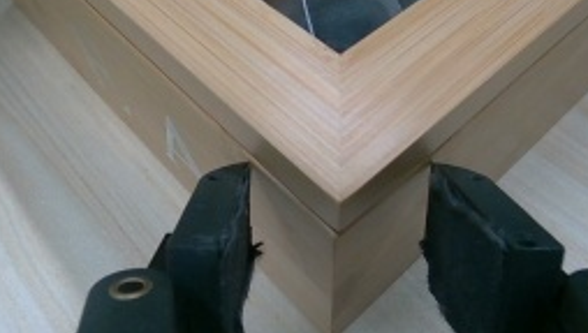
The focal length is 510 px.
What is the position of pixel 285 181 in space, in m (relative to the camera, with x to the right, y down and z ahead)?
(-0.001, 0.002, 0.082)

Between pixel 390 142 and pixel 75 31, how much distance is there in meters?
0.127

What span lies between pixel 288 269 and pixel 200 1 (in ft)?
0.239

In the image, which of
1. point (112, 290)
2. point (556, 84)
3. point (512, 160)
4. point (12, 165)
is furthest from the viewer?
point (12, 165)

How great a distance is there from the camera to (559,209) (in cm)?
17.4

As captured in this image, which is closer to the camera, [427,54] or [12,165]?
[427,54]

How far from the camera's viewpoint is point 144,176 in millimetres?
190

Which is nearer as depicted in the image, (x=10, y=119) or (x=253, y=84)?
(x=253, y=84)

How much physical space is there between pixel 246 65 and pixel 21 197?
131 millimetres

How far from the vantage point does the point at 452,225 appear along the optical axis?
84mm

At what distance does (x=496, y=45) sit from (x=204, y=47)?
0.191 feet

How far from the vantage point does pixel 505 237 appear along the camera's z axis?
0.229 feet

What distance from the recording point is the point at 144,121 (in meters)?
0.169

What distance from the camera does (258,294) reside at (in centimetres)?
16.2

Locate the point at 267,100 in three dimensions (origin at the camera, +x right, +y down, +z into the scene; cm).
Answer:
(-0.5, -1.2, 9.5)

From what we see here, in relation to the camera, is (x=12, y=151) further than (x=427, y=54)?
Yes

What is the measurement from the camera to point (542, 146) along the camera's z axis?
18.9 centimetres

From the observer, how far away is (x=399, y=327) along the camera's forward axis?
154mm

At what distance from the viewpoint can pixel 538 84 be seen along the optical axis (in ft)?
0.374

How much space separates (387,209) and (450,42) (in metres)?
0.037

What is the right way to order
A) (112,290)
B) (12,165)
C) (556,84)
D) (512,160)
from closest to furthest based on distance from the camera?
(112,290), (556,84), (512,160), (12,165)

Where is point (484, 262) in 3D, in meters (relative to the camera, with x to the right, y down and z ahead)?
(0.028, 0.014, 0.074)

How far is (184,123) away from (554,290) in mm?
81
